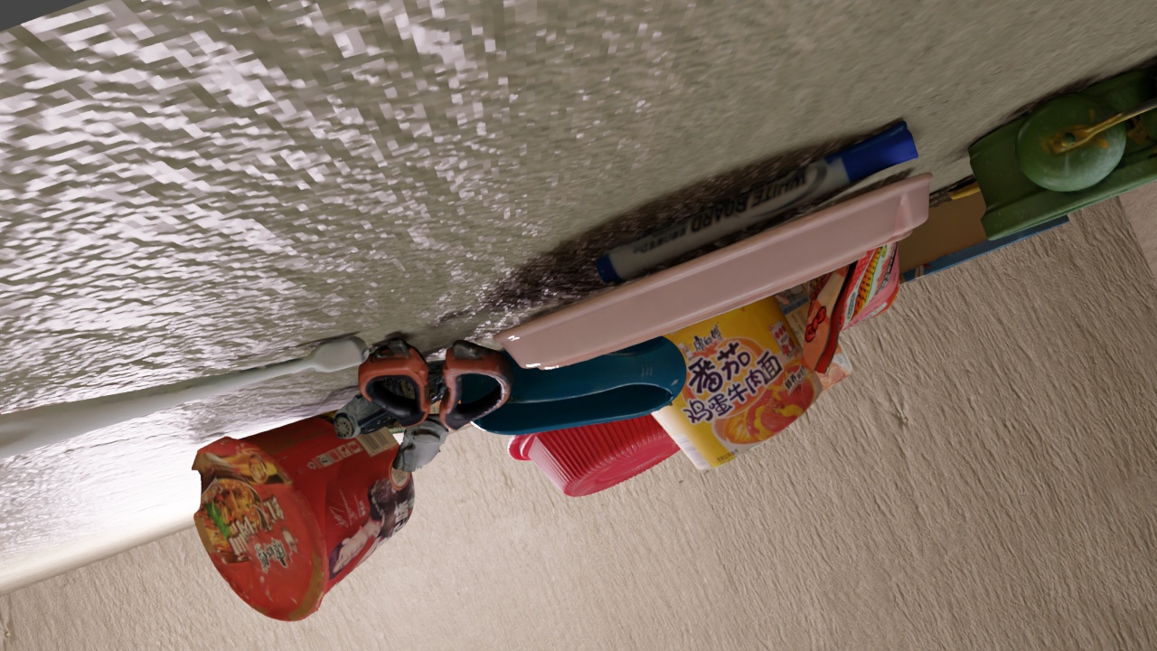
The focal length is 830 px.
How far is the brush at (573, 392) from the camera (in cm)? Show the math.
Opposite edges: (463, 401), (685, 362)
Real span across the view ≈ 14.0 cm
Apparent span = sqrt((685 - 463)^2 + (401 - 362)^2) = 225 px
Distance = focal length * real span / apparent span = 830 * 14.0 / 225 = 51.6 cm
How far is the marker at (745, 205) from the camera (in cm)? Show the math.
Opposite edges: (597, 272), (911, 138)
Real span across the view ≈ 15.1 cm
Apparent span = sqrt((911 - 597)^2 + (272 - 138)^2) = 341 px
Distance = focal length * real span / apparent span = 830 * 15.1 / 341 = 36.8 cm
